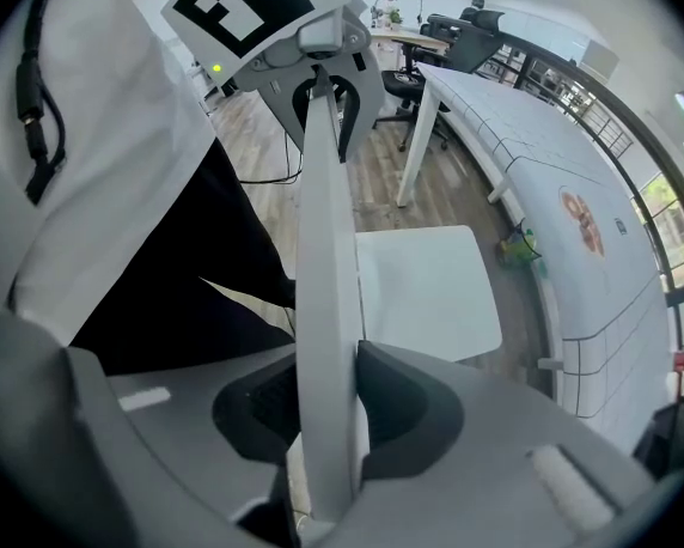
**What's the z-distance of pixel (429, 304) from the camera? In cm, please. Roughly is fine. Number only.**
46

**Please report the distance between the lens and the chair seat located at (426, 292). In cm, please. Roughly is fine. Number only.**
47

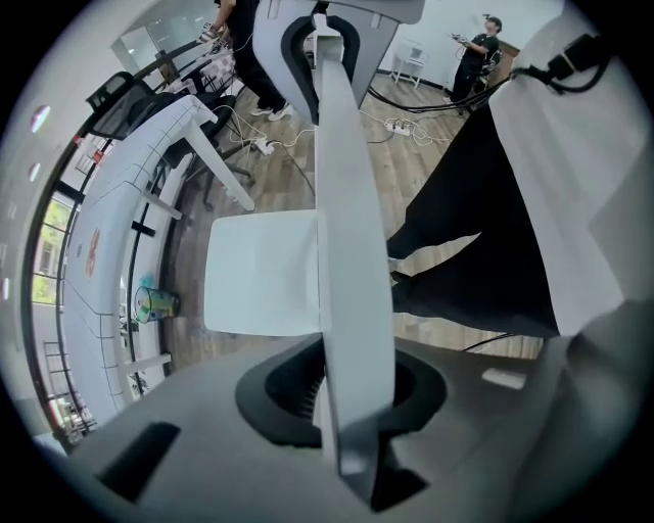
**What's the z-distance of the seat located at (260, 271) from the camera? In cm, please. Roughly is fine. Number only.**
44

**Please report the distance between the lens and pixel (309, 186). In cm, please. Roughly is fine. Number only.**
101

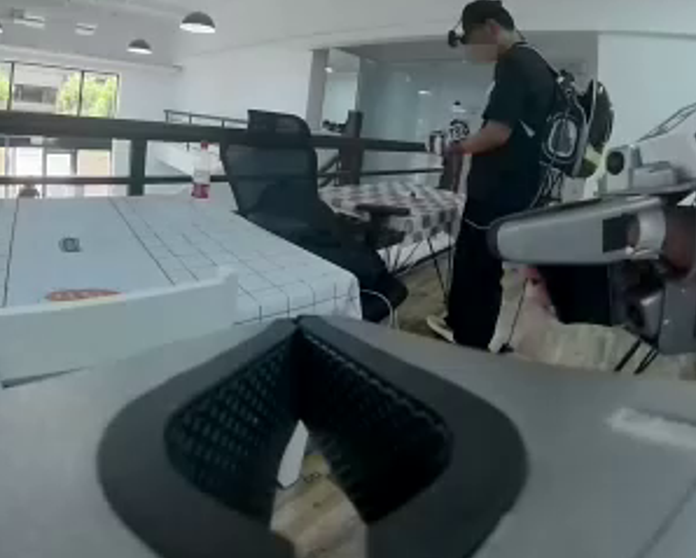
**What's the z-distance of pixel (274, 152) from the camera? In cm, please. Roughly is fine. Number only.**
146

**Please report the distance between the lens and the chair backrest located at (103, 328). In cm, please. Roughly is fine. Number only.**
41

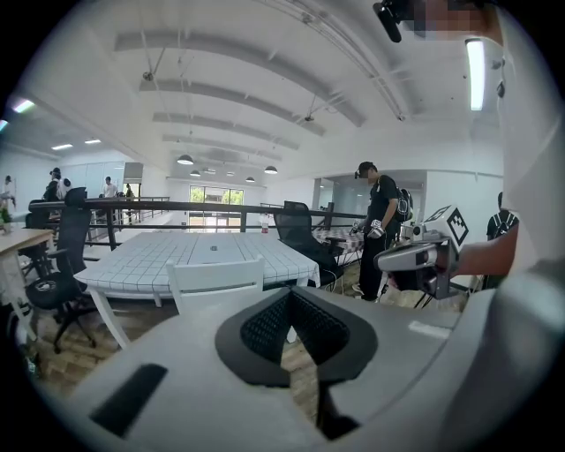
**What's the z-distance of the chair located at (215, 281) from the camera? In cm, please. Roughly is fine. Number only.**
46

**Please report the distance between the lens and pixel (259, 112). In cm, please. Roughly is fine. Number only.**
313

